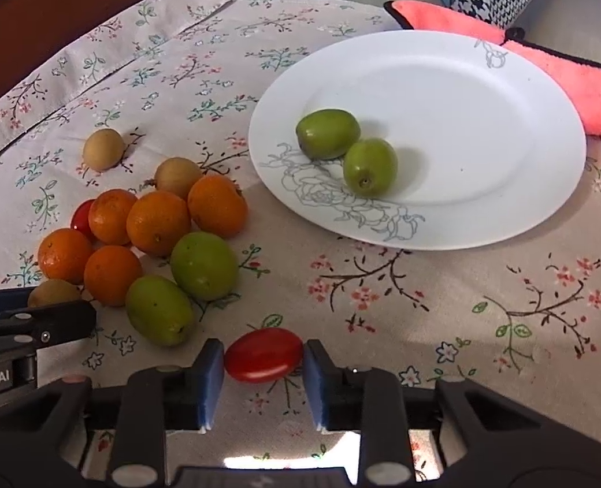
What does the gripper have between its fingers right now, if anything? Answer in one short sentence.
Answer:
It has a small, shiny red fruit that looks like a cherry tomato between its fingers.
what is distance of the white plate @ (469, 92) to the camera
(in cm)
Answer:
25.7 cm
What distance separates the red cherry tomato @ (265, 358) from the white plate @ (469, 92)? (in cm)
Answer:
22.0 cm
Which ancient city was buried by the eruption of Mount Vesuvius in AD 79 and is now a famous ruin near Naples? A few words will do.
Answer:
The Roman city of Pompeii
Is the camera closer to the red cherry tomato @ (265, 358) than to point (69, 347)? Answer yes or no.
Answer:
yes
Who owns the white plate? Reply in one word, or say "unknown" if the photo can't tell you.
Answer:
Unknown
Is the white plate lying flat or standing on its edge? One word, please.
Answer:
Flat
